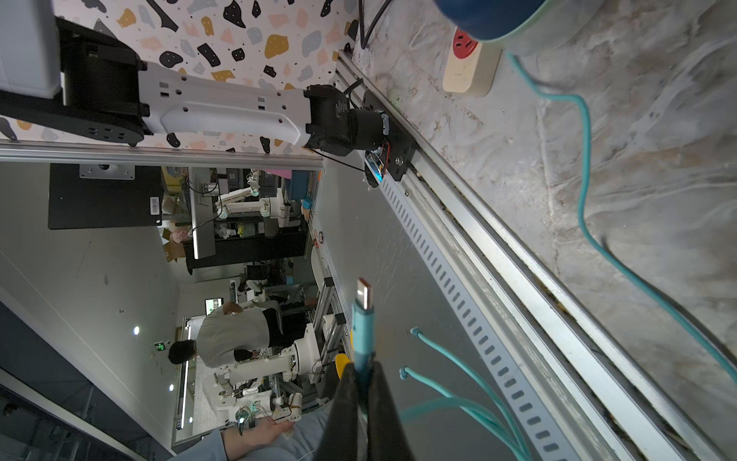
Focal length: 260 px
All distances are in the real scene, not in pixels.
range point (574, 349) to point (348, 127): 373 millimetres
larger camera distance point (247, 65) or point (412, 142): point (247, 65)
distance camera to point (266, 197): 1368 millimetres
